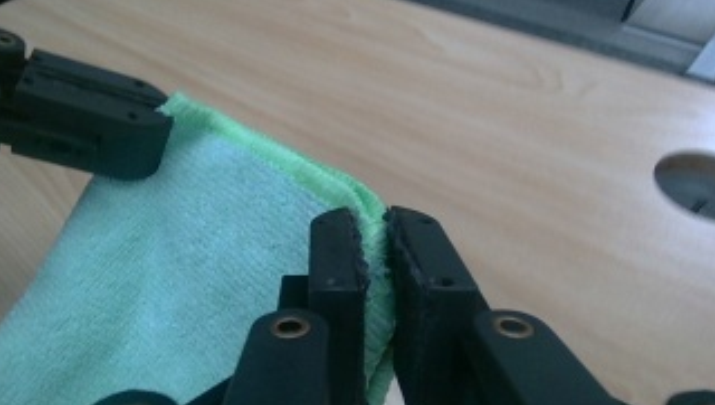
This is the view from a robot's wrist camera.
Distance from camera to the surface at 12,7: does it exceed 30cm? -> Yes
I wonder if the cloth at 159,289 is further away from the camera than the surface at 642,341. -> No
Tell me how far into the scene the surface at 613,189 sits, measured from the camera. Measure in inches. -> 10.0in
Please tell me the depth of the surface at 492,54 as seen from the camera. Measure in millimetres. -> 339mm
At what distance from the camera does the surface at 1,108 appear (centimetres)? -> 12.2cm
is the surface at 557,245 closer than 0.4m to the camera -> Yes
